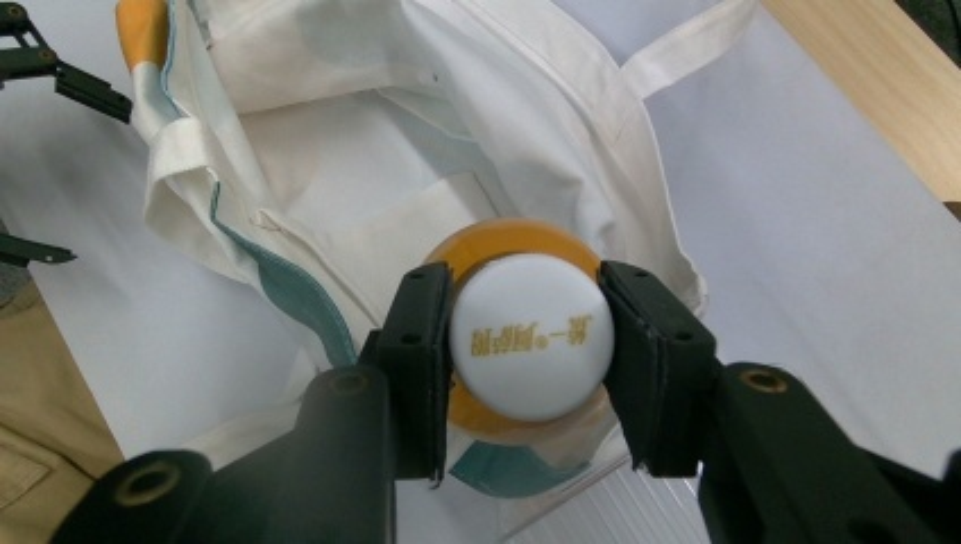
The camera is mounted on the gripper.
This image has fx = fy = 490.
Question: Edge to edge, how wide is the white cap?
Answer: 0.029 metres.

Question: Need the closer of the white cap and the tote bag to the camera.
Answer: The white cap.

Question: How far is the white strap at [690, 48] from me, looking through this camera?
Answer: 0.233 metres.

